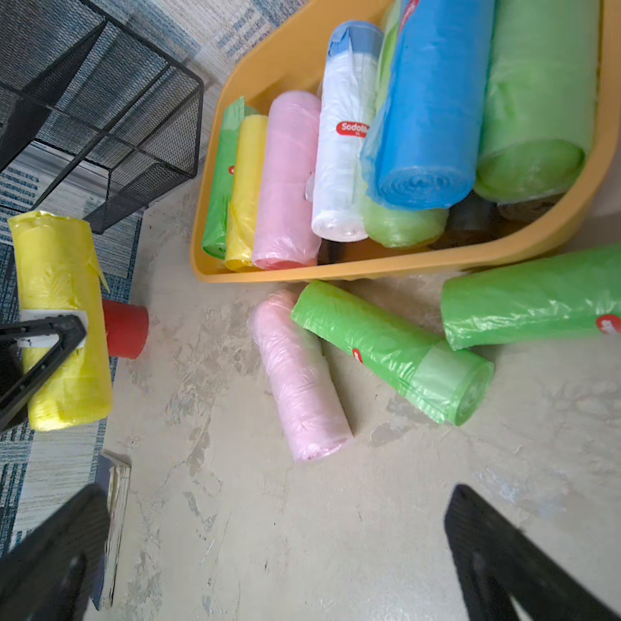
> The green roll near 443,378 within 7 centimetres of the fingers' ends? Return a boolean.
false
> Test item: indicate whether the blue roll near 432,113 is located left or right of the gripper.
Hmm, right.
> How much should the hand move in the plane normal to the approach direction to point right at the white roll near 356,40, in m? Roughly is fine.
The sideways and vertical offset from the gripper's axis to the white roll near 356,40 is 0.06 metres to the right and 0.14 metres up.
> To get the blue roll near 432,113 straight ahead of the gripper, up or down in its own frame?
In the gripper's own frame, the vertical direction toward the blue roll near 432,113 is up.
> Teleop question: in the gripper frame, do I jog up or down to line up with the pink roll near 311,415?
In the gripper's own frame, pointing straight at the pink roll near 311,415 requires the gripper to move down.
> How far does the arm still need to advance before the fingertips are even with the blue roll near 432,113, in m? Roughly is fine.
The blue roll near 432,113 is 0.12 metres ahead.
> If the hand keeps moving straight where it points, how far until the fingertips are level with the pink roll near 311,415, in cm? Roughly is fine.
15 centimetres ahead.
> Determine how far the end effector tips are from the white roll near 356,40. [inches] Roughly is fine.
It's 11 inches.
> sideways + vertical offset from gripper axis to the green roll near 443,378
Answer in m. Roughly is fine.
Move the gripper 0.10 metres to the right and 0.04 metres down.
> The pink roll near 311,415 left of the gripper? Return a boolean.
false
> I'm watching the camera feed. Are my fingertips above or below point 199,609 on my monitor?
The fingertips appear above point 199,609 in the image.
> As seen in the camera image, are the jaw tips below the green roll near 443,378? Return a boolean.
True.
